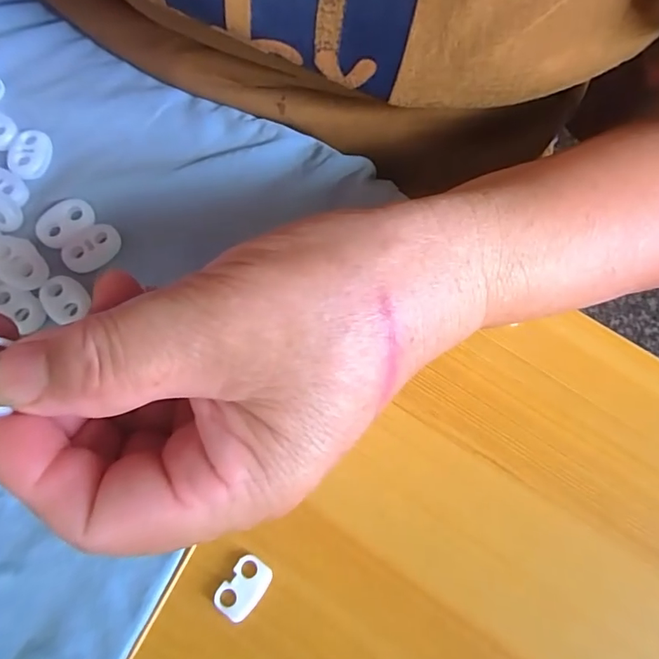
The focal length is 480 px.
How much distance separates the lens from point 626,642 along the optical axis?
0.153 meters

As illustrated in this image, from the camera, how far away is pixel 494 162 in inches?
10.13

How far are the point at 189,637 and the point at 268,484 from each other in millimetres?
81

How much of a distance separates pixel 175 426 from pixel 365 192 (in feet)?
0.391

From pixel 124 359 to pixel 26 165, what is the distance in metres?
0.141

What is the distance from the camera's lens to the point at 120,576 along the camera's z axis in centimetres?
15.0

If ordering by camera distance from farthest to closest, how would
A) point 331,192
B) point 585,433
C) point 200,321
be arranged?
point 331,192 > point 585,433 > point 200,321

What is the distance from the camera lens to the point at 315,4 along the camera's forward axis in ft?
0.461

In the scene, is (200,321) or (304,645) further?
(304,645)

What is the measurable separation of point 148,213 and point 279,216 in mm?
52

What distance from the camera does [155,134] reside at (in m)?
0.206

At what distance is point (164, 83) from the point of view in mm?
214

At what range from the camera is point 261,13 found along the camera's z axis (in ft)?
0.473

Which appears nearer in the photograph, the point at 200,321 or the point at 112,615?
the point at 200,321

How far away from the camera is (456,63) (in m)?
0.152

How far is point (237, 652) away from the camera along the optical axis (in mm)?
148

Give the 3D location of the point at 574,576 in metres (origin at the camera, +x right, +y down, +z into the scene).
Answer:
(0.081, 0.082, 0.159)

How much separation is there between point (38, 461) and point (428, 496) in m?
0.118

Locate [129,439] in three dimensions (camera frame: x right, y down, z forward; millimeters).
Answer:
(-55, 30, 132)

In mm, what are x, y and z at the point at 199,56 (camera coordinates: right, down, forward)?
(-55, -116, 204)

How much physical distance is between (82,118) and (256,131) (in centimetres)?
7.6

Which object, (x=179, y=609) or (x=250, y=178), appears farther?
(x=250, y=178)

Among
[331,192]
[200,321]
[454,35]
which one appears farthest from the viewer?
[331,192]
